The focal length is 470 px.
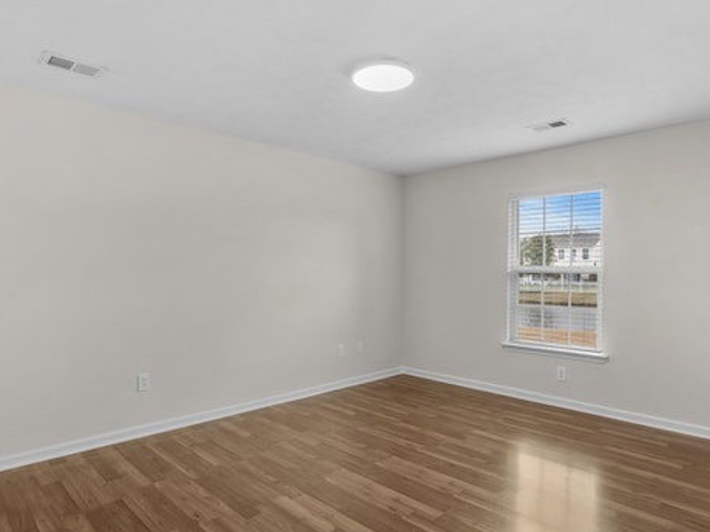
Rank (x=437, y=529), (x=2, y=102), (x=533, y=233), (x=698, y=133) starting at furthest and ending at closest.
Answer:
(x=533, y=233) → (x=698, y=133) → (x=2, y=102) → (x=437, y=529)

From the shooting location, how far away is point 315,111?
3550 millimetres

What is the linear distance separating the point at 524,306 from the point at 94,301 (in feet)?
12.9

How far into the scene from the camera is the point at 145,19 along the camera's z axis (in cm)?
226

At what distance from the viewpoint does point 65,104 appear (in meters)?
3.27

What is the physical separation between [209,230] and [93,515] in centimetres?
230

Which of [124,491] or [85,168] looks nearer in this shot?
[124,491]

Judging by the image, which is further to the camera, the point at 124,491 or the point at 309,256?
the point at 309,256

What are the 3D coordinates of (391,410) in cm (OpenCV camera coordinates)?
(34, 135, 432)

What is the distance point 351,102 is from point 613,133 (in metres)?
2.35

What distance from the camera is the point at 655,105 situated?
3.37m

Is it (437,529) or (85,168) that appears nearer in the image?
(437,529)

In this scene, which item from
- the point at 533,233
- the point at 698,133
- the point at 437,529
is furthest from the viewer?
the point at 533,233

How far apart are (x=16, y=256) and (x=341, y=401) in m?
2.99

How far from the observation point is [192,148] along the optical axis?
3.94m

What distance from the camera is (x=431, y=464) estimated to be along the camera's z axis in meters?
3.11

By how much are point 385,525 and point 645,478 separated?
174 centimetres

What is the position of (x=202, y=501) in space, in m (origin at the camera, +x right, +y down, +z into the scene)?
(-0.86, 1.33, 2.59)

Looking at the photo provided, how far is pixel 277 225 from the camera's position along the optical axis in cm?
456

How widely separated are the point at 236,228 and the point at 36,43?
2.04 m

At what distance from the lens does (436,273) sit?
5.52 meters

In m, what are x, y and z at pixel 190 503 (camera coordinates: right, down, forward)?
(-0.92, 1.33, 2.57)

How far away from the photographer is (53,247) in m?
3.21
